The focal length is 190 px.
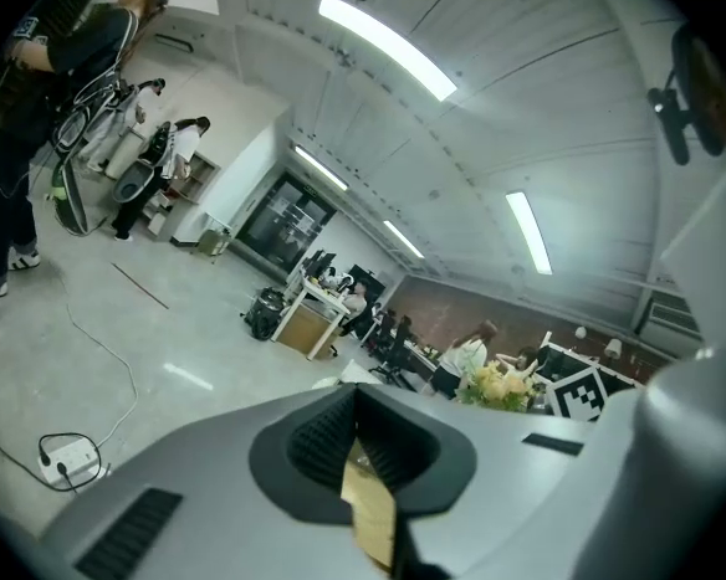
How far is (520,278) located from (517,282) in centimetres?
15.9

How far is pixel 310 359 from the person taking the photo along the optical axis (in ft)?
6.726

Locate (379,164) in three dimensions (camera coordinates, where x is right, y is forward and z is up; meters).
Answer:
(0.288, 2.694, 2.020)

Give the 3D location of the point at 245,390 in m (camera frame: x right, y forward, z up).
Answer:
(-0.773, 1.026, -0.674)

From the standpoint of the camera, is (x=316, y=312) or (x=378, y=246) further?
(x=378, y=246)

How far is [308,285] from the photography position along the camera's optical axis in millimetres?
1948

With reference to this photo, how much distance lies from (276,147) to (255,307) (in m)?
3.141

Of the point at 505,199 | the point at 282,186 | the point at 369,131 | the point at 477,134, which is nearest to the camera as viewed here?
the point at 477,134

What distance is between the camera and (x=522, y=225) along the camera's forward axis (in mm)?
1519

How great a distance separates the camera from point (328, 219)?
4359mm

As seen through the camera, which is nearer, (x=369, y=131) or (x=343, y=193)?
(x=369, y=131)

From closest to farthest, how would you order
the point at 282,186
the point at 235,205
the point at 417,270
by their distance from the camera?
the point at 235,205
the point at 282,186
the point at 417,270

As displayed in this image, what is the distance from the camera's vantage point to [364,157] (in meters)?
2.711

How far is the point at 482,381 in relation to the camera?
374 mm

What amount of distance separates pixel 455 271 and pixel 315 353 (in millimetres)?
3891

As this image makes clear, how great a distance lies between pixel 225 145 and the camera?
6.166 feet

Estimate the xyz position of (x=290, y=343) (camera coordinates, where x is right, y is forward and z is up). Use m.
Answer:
(-0.820, 1.991, -0.610)

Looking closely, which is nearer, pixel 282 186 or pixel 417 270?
pixel 282 186

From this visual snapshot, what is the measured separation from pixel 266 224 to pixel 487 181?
4.205 m

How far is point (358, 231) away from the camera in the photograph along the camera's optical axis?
463.2 centimetres

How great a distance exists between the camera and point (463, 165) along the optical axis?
1823 millimetres

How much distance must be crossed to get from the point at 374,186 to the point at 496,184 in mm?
2252

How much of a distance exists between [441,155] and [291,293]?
124.47 inches
